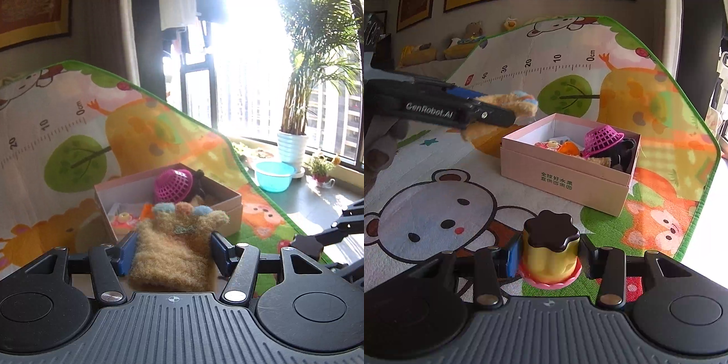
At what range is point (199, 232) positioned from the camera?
143 millimetres

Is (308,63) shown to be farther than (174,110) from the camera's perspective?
Yes

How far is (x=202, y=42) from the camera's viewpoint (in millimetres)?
2246

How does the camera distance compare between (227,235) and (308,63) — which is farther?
(308,63)

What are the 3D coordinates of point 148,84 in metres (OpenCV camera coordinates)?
(-0.181, -0.546, 1.073)

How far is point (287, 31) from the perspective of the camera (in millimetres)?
1315

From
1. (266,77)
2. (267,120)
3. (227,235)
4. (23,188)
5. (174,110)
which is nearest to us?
(227,235)

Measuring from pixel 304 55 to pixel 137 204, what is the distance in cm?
177.2

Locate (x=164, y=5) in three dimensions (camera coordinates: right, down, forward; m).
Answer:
(-0.119, -1.451, 1.258)

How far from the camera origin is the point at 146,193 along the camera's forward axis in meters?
0.424

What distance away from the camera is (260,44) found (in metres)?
1.897

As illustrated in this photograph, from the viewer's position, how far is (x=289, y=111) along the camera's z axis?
5.318ft

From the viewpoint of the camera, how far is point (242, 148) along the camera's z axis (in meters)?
2.232

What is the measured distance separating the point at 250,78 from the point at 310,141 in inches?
41.88

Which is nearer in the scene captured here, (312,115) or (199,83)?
(312,115)

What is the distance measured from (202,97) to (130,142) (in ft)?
8.782

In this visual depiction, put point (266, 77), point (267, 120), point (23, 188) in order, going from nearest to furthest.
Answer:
point (23, 188) → point (266, 77) → point (267, 120)

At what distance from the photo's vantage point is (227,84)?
8.426 feet

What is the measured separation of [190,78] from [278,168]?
81.92 inches

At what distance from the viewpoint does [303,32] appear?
1220 millimetres

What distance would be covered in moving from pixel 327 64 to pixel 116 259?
198.3cm

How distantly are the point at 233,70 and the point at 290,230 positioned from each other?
8.619 ft

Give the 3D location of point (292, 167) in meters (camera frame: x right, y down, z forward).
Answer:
(0.976, -0.131, 1.658)
